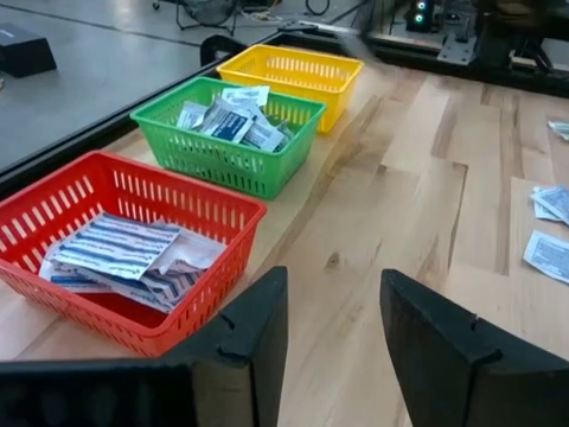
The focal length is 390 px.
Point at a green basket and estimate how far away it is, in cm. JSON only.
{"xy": [248, 170], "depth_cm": 32.8}
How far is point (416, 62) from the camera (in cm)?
65.3
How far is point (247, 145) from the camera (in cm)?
33.9
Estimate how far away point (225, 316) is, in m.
0.075
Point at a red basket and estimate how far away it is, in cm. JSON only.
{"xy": [112, 184], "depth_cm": 30.0}
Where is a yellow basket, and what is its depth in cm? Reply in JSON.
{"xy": [314, 76], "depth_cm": 51.2}
